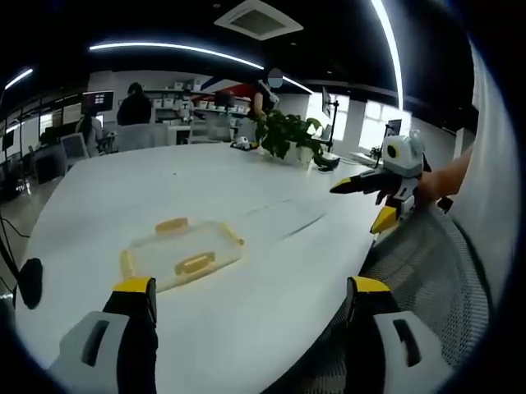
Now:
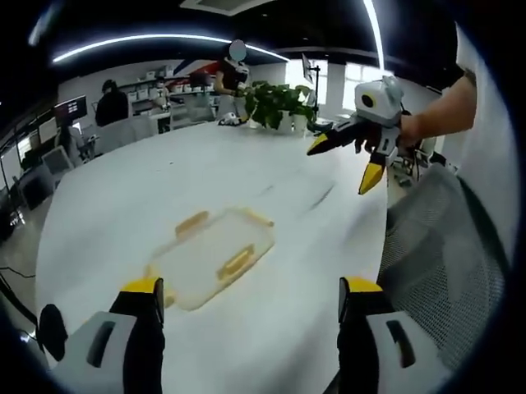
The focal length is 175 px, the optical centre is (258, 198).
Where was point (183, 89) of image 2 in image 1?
[207, 105]
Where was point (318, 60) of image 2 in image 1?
[340, 95]
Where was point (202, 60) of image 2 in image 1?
[229, 80]
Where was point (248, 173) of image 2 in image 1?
[240, 195]
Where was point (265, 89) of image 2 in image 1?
[277, 118]
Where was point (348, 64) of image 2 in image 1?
[368, 102]
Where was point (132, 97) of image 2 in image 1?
[157, 103]
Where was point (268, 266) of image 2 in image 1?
[226, 276]
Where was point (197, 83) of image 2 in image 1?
[222, 102]
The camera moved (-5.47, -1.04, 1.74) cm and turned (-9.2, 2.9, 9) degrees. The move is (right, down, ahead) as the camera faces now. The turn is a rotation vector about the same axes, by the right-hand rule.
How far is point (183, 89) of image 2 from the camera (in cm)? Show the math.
In image 1: (207, 105)
Lens distortion: too large to triangulate
Depth by eye ≈ 457.4 cm
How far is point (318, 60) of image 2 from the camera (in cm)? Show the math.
In image 1: (340, 95)
Lens distortion: too large to triangulate
Depth by eye ≈ 418.7 cm
